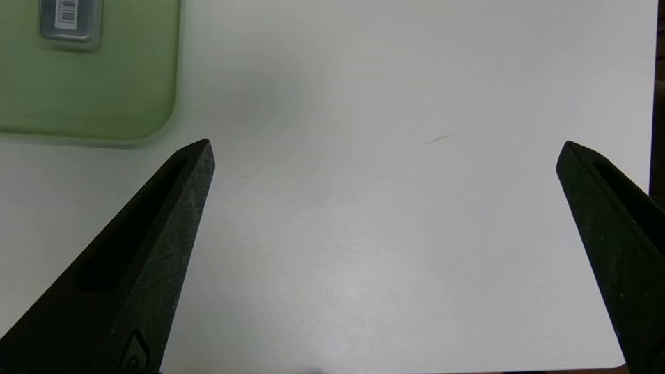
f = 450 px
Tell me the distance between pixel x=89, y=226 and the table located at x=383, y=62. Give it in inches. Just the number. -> 9.7
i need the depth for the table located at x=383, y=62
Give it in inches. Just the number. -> 13.9
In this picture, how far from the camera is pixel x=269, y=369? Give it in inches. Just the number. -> 13.6
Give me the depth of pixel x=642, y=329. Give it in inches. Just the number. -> 3.1
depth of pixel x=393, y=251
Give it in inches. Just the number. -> 14.1
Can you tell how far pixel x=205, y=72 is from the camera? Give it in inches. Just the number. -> 13.0
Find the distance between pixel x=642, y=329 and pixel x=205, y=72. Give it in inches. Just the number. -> 12.3
